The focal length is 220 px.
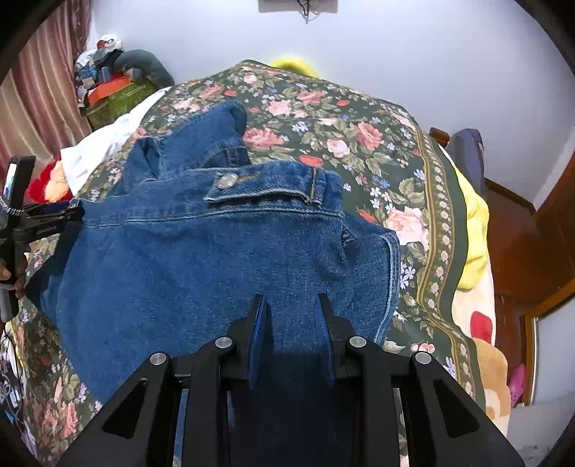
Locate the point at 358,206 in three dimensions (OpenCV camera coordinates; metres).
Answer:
(0.073, -0.039, 0.226)

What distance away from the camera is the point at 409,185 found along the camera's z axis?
0.263 meters

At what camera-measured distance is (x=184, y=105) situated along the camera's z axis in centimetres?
43.7

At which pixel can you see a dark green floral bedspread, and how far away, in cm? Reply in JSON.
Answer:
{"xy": [377, 151], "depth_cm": 29.3}

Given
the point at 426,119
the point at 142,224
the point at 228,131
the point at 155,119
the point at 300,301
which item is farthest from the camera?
the point at 426,119

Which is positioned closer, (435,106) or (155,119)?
(155,119)

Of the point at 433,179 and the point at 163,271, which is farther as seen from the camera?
the point at 433,179

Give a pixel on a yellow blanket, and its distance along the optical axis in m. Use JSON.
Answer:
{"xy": [474, 233], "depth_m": 0.221}

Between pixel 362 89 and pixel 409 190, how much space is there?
3.655 feet

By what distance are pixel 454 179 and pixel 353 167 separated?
0.171 metres

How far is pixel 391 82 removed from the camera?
893mm

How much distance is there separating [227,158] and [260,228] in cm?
8.2

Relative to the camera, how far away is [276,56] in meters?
0.931

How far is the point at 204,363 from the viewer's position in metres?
0.064

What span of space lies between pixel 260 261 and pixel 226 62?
1471 millimetres

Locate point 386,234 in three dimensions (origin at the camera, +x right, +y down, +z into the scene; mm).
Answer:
(64, -5, 137)

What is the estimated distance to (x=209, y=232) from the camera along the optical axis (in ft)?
0.481

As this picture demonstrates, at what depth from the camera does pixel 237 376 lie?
0.211ft

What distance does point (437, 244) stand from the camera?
0.691 ft
